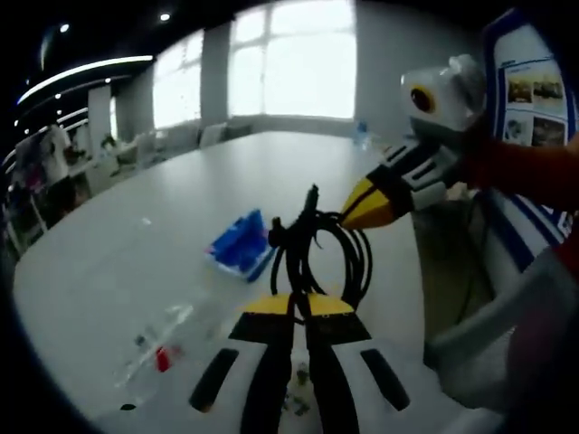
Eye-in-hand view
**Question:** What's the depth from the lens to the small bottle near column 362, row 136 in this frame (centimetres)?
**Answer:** 129 cm from the camera.

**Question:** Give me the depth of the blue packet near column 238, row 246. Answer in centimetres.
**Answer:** The blue packet near column 238, row 246 sits about 29 cm away.

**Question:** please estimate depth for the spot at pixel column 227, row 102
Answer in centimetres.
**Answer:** About 232 cm from the camera.

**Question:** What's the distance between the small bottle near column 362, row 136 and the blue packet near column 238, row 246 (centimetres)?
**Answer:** Around 131 cm, point to point.

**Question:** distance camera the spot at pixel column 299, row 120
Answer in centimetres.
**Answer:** 214 cm, roughly.

